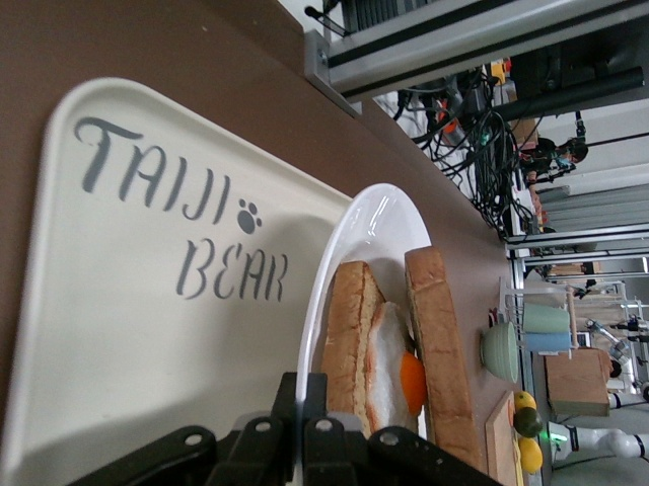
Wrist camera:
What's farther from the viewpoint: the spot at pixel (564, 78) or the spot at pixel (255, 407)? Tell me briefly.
I think the spot at pixel (564, 78).
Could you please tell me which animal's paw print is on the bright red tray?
The tray is actually cream-coloured rather than bright red, and the printed words next to its paw print suggest a bear.
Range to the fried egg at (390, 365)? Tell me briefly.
The camera is 0.203 m from the fried egg at (390, 365).
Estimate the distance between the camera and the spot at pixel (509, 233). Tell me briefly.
It's 1.334 m away.
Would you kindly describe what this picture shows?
A black gripper is at a white plate of bread and egg beside a cream tray on a brown table, with a cluttered room full of cables and equipment in the background.
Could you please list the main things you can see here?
Tray, plate, bread slices, fried egg, black gripper, green cups, yellow fruit-like items, cables, cardboard box, robot arm.
